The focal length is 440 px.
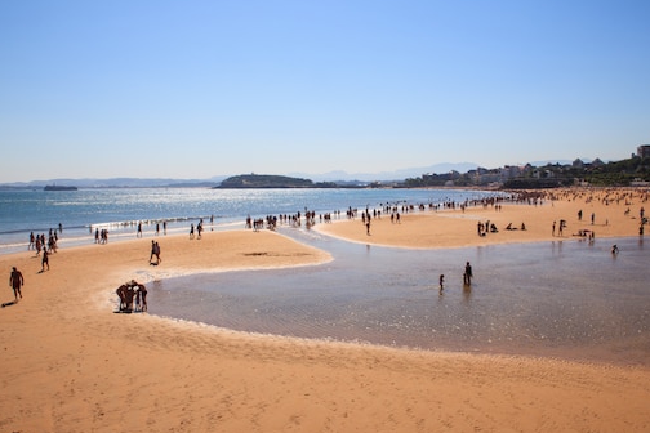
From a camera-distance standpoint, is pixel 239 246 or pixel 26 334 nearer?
pixel 26 334

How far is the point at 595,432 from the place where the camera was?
7438 mm

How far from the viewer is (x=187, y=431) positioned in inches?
306

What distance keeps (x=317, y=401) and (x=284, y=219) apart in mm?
56330

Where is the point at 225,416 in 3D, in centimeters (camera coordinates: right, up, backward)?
(-187, -377, -826)

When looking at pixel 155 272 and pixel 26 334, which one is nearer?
pixel 26 334

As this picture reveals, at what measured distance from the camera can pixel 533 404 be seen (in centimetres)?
857

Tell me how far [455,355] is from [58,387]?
9.45 m

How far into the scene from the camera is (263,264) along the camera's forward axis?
26921 mm

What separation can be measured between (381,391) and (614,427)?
172 inches

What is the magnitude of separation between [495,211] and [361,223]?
26.0 meters

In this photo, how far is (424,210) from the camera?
7829cm

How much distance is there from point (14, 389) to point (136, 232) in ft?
141

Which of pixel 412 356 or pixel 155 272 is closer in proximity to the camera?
pixel 412 356

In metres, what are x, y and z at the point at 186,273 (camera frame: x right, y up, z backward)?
(-7.56, -3.18, -24.56)

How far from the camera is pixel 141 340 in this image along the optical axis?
42.8 ft

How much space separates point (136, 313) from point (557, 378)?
13.9 m

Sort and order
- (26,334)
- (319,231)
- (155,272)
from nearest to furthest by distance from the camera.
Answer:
(26,334) → (155,272) → (319,231)

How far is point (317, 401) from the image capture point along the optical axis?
8.83 m

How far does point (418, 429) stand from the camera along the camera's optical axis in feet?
25.1

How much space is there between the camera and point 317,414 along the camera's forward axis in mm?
8293

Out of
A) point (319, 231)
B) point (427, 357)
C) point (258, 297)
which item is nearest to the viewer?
point (427, 357)

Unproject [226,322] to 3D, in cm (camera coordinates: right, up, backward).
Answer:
(-334, -364, -1512)
